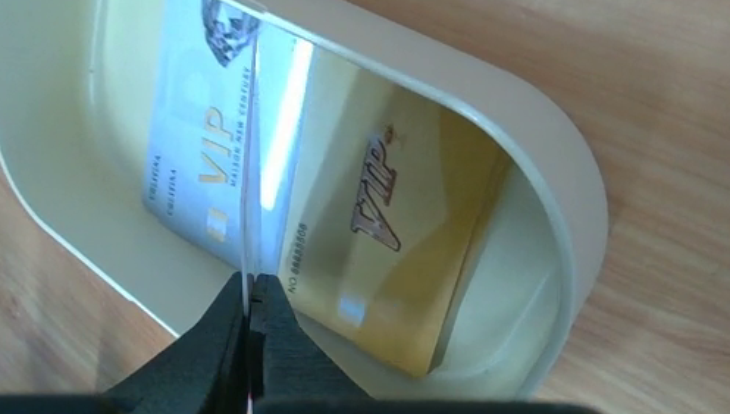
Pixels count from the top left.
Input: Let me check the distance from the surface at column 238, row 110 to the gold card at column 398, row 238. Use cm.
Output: 6 cm
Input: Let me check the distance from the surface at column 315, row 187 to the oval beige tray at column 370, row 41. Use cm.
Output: 6 cm
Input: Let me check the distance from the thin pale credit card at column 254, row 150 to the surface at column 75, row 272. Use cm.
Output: 15 cm
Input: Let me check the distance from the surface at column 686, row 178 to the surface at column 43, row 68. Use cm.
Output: 19 cm
